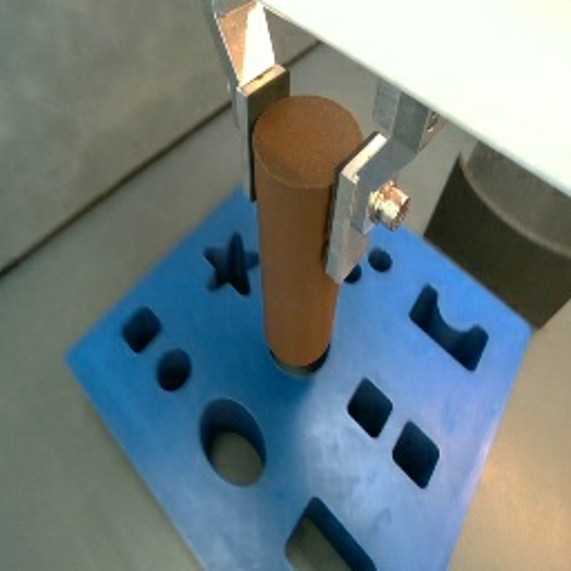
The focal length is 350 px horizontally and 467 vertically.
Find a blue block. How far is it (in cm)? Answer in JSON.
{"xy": [384, 447], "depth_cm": 20.6}
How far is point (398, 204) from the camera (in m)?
0.116
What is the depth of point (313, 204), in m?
0.124
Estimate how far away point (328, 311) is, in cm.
17.5
